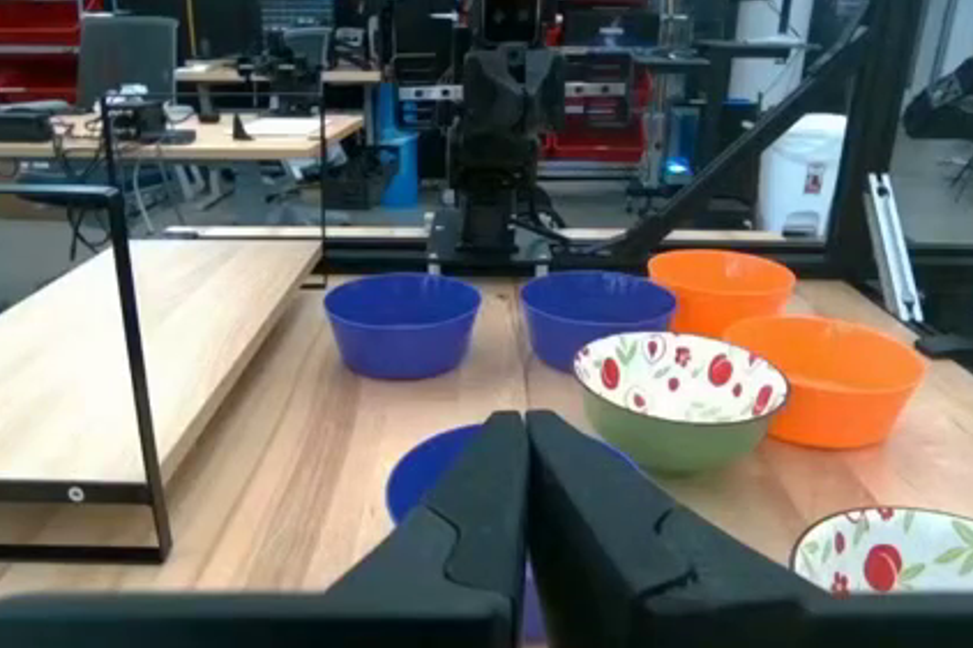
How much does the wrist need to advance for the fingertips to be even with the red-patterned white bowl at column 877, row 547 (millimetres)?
160 mm in the pointing direction.
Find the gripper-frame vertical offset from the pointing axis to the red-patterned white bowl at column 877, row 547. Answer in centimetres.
You'd move 13.6 cm down.
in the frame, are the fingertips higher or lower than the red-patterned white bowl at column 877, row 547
The fingertips are higher in the frame.
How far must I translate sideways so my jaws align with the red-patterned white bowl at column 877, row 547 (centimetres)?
Best guess: 16.1 cm to the right.
